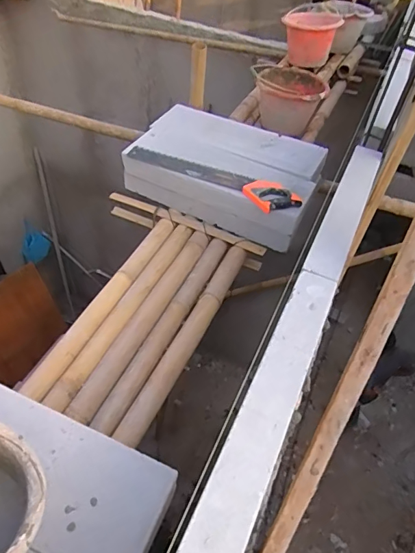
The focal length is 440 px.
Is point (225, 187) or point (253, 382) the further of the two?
point (225, 187)

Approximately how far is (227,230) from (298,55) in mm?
1144

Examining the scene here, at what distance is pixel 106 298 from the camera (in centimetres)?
117.5

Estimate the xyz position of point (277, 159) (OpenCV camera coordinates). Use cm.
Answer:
(22.2, -37.0, 137.7)

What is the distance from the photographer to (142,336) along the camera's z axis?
1.11 meters

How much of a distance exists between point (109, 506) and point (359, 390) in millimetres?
474

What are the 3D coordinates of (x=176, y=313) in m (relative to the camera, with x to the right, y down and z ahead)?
(-0.084, 0.099, 1.171)

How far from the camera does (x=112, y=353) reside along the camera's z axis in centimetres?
106.4

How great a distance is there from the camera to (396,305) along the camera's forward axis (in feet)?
2.49

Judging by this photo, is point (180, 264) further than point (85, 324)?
Yes

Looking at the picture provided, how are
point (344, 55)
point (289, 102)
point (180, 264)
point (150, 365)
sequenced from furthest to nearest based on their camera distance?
point (344, 55), point (289, 102), point (180, 264), point (150, 365)

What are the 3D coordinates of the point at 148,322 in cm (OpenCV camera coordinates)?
(-15.6, 12.2, 114.4)

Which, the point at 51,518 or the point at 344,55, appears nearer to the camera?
the point at 51,518

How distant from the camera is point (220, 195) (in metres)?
1.30

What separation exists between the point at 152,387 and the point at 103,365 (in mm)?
132

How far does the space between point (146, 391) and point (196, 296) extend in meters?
0.32

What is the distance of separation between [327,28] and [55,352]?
1.75m

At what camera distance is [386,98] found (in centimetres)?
119.5

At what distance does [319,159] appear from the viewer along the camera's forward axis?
1.36 meters

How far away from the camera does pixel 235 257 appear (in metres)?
1.31

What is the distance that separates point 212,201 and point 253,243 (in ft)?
0.59

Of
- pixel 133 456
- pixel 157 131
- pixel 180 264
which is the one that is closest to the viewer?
pixel 133 456

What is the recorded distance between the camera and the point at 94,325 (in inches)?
43.62
